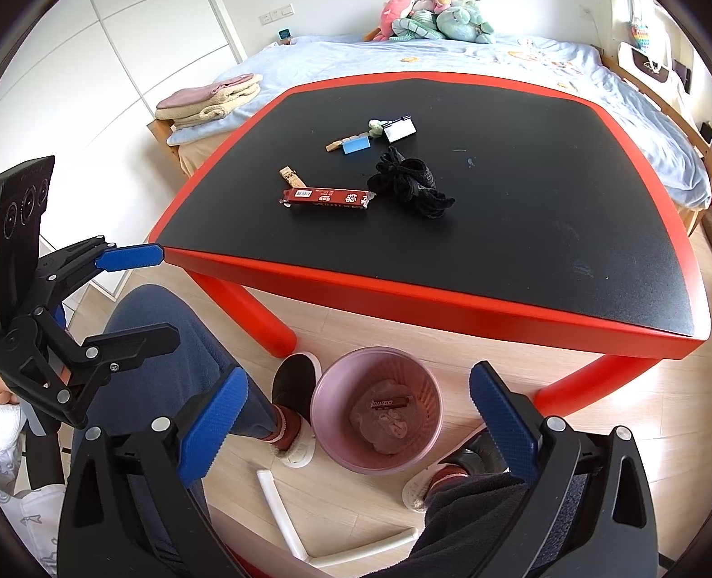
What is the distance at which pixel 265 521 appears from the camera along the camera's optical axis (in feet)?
1.55

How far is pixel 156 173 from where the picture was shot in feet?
3.75

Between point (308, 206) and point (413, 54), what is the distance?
96.3 centimetres

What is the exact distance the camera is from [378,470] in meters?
0.34

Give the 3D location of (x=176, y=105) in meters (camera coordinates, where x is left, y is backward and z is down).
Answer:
(0.634, -0.669, -0.652)

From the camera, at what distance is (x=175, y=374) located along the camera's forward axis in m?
0.22

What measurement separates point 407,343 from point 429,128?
1.586 feet

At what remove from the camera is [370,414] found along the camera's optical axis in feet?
1.81

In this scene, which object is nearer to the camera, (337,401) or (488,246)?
(488,246)

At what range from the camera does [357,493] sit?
0.49m

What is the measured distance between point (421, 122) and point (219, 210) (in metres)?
0.28

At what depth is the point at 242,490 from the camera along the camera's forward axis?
1.715 feet

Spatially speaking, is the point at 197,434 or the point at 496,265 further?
the point at 496,265

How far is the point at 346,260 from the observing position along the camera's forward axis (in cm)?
21.6

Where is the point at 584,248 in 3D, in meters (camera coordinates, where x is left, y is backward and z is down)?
(-0.188, -0.170, -0.034)

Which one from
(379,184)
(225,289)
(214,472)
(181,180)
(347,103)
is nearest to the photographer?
(379,184)

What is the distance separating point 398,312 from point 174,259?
0.29m

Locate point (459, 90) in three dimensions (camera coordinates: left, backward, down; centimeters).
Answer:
(-17.2, -35.5, -33.2)

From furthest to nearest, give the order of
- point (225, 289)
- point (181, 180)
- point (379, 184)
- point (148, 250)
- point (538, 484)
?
1. point (181, 180)
2. point (225, 289)
3. point (379, 184)
4. point (148, 250)
5. point (538, 484)

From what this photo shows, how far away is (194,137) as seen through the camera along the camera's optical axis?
29.83 inches

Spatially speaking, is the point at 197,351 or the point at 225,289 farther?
the point at 225,289

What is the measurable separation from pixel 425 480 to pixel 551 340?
41.3cm

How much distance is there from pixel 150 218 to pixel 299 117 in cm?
129.8
